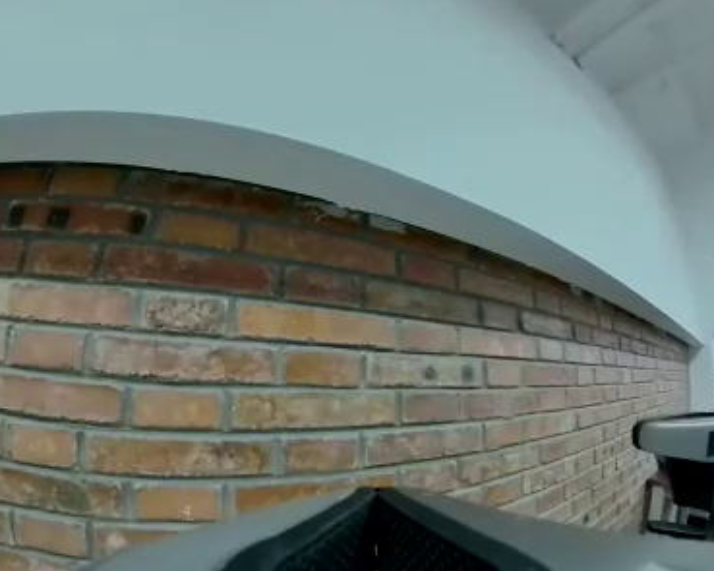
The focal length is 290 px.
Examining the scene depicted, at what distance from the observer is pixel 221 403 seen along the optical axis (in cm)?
31.8

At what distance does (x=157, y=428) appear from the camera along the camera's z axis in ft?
0.915

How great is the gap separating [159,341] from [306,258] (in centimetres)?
22.4

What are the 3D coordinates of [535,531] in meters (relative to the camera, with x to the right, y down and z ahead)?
(0.045, 0.059, 0.049)

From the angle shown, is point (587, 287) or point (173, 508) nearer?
point (173, 508)

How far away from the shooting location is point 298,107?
321 millimetres

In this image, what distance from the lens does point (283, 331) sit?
1.238ft

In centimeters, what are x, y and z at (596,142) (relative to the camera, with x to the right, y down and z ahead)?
(79.8, -53.1, 81.5)

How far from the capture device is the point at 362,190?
1.279 ft

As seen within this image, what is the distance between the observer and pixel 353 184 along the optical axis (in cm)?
37.9

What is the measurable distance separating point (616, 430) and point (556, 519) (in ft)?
1.396

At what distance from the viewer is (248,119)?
0.955 feet

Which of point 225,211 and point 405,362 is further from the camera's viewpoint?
point 405,362

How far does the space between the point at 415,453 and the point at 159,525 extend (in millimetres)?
370

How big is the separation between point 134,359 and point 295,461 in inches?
9.41

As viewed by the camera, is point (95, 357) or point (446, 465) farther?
point (446, 465)

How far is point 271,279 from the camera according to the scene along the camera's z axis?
0.394 metres
